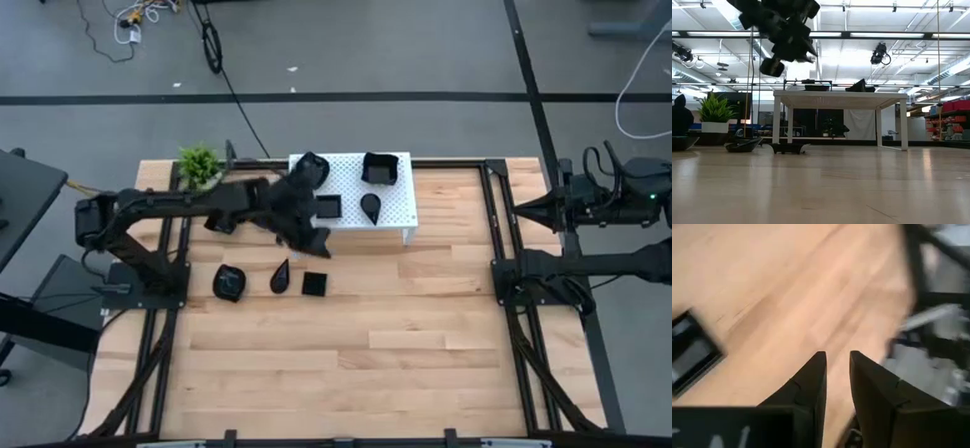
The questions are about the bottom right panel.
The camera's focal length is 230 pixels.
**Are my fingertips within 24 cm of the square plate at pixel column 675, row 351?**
Yes.

